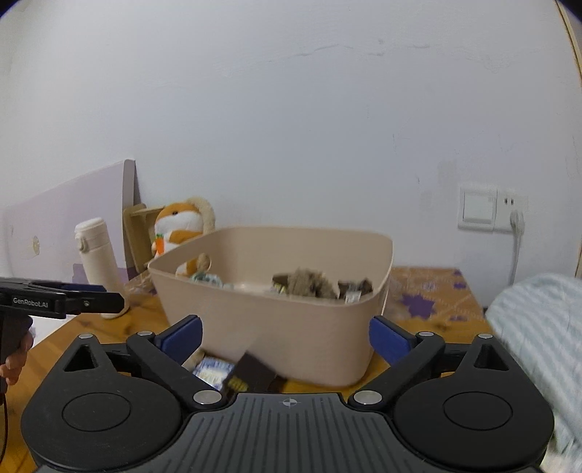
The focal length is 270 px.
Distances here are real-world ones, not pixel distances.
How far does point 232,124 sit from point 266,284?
1.151 ft

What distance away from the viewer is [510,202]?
1.369 feet

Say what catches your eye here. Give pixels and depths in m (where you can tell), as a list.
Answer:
- small plush (194, 267): 0.463 m
- wall socket (505, 210): 0.426 m
- striped blue cloth (538, 327)
- dark brown packet (251, 374): 0.250 m
- blue-white packet (213, 370): 0.275 m

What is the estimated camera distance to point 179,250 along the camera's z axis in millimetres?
393

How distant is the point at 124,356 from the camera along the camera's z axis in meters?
0.075

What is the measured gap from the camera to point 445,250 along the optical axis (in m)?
0.502

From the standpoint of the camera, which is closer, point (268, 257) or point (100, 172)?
point (268, 257)

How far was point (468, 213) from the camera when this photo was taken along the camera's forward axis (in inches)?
18.03

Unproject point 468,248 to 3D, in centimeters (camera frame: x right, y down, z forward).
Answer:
(37.6, -1.6, 48.4)

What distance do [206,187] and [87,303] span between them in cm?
45.9

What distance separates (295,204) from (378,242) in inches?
9.56

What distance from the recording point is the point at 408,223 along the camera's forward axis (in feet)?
1.669

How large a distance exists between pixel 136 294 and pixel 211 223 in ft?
0.776

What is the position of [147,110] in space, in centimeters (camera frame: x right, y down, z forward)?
(-38.0, -38.7, 57.3)

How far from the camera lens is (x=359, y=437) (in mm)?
45

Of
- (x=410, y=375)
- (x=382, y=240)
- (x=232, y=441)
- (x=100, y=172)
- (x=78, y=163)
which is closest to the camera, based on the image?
(x=232, y=441)

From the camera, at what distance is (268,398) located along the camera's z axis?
58mm

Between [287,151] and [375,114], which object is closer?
[375,114]
